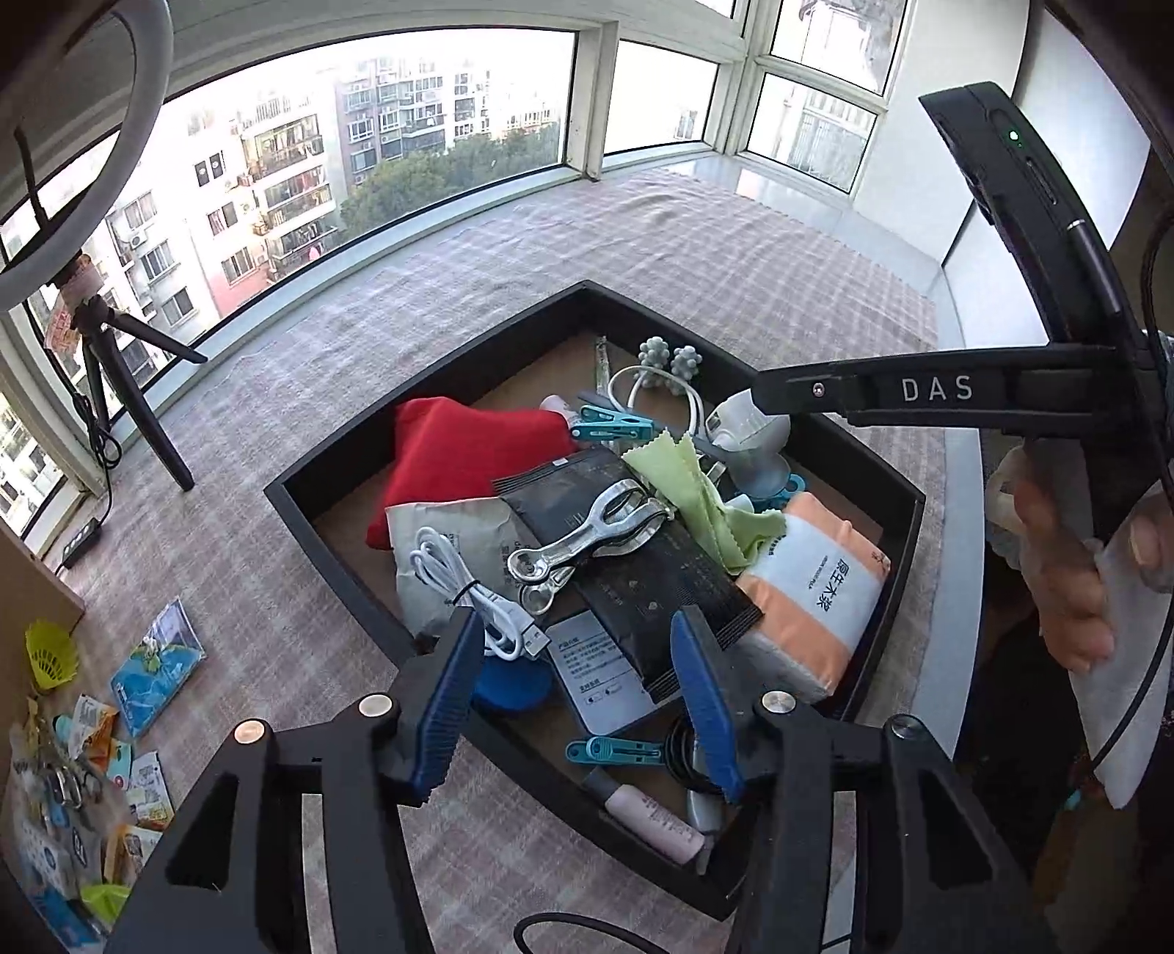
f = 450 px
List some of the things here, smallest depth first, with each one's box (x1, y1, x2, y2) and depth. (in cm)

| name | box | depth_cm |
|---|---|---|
| blue clothespin | [566, 736, 664, 765] | 18.8 |
| black plastic pouch | [494, 447, 761, 703] | 20.6 |
| silver metal clip | [507, 479, 671, 584] | 22.4 |
| white coiled cable | [409, 526, 543, 661] | 22.4 |
| orange tissue pack | [732, 492, 891, 703] | 22.5 |
| green cloth | [623, 432, 786, 575] | 23.9 |
| black tray | [265, 282, 925, 919] | 26.3 |
| blue clothespin | [570, 404, 659, 441] | 29.2 |

